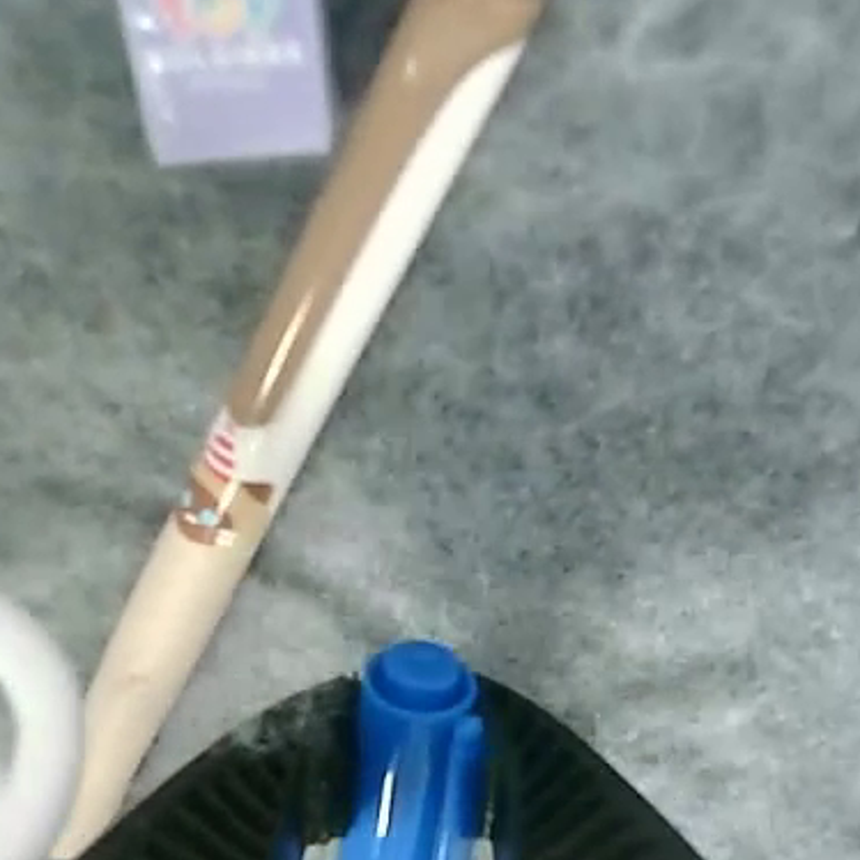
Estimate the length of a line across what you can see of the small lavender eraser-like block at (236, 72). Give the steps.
True size ≈ 1.7 cm
Edge pixels: (135, 79), (328, 66)
Apparent size = √((328 − 135)² + (79 − 66)²) = 193 px
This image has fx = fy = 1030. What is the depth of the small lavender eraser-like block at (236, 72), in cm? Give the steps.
Distance = focal length × true size ÷ apparent size = 1030 × 1.7 ÷ 193 = 9.1 cm
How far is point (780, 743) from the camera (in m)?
0.154
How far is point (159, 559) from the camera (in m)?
0.126
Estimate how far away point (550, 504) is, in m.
0.135
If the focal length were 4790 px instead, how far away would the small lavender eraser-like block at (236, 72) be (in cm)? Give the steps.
Distance = focal length × true size ÷ apparent size = 4790 × 1.7 ÷ 193 = 42.2 cm
